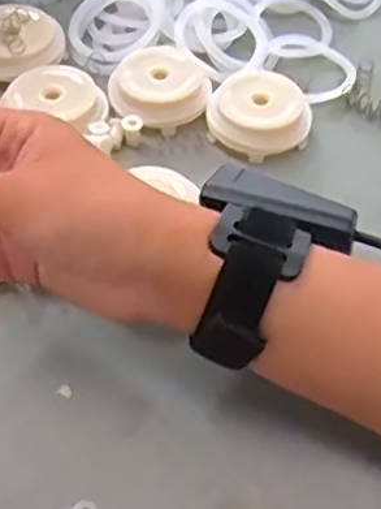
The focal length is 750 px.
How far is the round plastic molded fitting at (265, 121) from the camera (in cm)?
40.7
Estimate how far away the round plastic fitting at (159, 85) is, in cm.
42.3
